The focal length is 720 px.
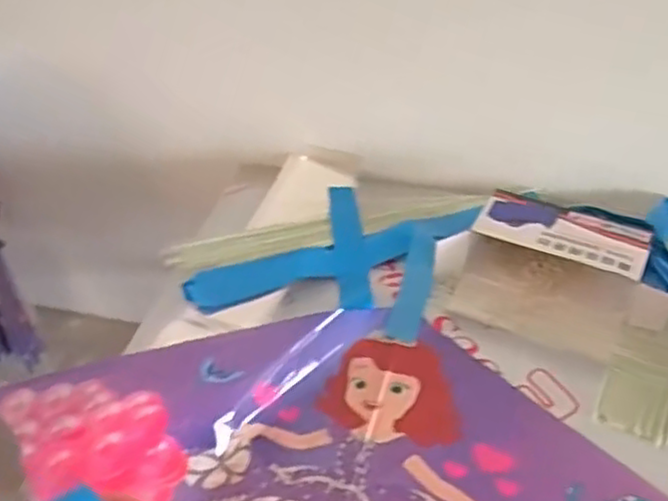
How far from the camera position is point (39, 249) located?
1.309 meters

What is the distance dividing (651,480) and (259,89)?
3.089 feet

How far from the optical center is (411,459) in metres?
0.756

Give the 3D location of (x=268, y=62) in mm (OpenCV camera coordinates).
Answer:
(-122, -350, 1338)

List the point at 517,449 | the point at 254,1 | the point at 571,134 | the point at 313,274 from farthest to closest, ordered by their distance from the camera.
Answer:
1. the point at 571,134
2. the point at 254,1
3. the point at 313,274
4. the point at 517,449

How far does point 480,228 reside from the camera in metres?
0.930

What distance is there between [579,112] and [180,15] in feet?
2.565

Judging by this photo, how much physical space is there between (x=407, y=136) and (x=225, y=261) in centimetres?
62.9

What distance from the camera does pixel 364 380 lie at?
829mm

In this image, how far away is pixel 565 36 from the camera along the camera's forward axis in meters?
1.413

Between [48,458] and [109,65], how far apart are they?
2.476 feet

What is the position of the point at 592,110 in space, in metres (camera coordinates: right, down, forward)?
(0.506, -0.274, 1.412)

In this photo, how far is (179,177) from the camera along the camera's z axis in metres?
1.358

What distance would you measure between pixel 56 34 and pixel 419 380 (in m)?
0.842

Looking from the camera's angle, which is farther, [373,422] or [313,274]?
[313,274]

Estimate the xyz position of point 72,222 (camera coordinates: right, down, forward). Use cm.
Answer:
(-48.2, -5.2, 132.2)

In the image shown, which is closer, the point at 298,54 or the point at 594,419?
the point at 594,419

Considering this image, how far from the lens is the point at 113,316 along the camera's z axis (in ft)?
4.494

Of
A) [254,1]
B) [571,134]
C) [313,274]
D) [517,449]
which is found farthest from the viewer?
[571,134]

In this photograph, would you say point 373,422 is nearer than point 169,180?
Yes

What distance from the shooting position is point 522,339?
87.6 centimetres

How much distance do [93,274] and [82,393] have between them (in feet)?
1.956

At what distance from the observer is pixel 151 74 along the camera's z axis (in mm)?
1280
